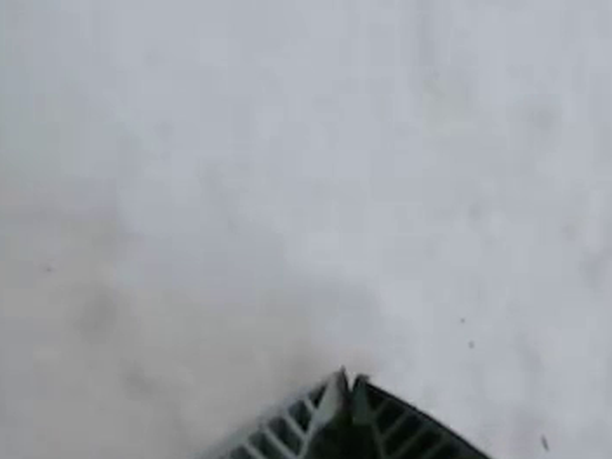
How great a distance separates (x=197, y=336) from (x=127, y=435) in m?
0.021

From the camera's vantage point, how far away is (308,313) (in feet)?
0.440

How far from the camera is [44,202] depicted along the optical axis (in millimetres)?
141

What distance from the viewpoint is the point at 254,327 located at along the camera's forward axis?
135 mm

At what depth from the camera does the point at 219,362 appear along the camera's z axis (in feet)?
0.447

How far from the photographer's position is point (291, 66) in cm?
13.5

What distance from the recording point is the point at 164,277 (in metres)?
0.138

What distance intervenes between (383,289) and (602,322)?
0.122ft

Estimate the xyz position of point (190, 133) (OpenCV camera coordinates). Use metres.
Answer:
(-0.019, -0.016, 0.137)

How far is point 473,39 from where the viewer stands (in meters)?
0.130

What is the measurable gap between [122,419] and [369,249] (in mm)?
52

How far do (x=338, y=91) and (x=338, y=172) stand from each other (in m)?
0.014

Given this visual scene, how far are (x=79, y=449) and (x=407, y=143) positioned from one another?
77mm

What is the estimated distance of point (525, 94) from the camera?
12.9cm

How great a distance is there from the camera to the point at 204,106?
0.448 ft

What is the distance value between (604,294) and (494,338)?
0.78 inches

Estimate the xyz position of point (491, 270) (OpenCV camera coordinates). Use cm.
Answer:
(3.1, 0.7, 13.0)

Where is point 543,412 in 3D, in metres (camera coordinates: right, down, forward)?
(0.040, 0.031, 0.128)
